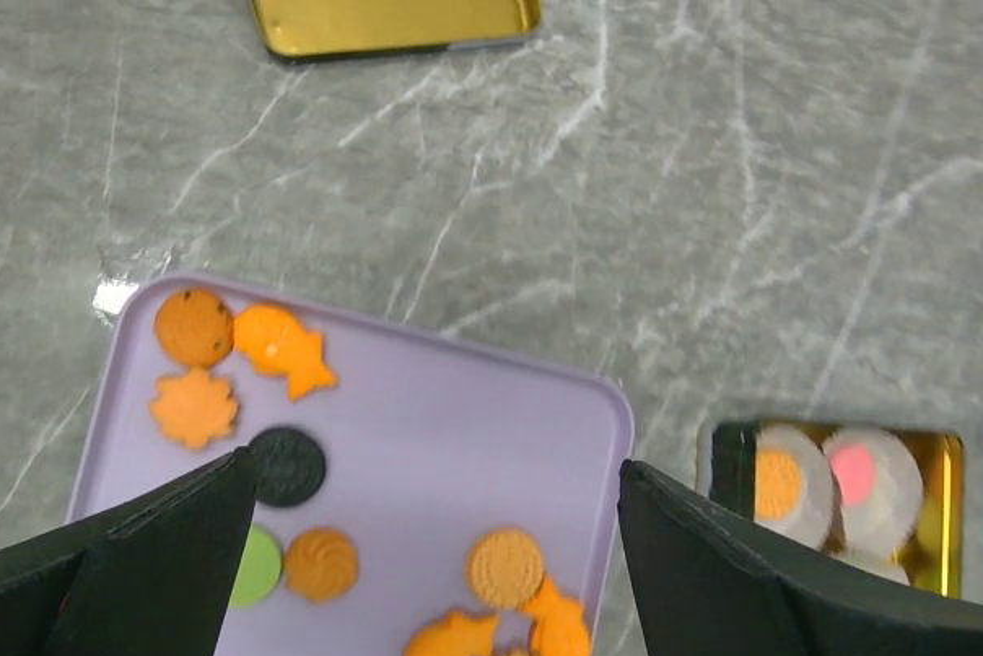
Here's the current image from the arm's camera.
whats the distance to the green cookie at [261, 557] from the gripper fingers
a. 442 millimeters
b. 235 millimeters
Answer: b.
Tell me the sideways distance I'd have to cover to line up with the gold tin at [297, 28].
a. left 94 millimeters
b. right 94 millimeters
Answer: a.
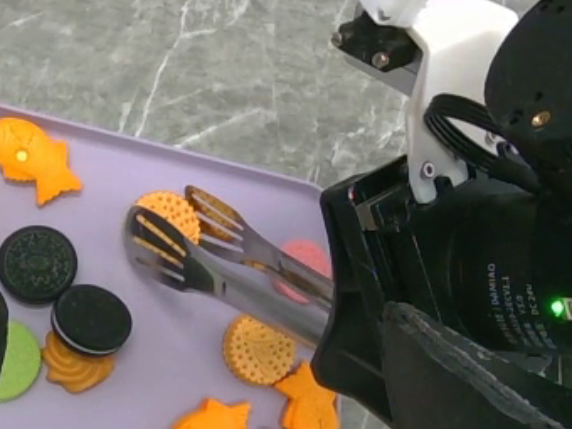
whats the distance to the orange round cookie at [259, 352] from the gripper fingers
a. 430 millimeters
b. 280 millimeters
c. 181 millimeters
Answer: b.
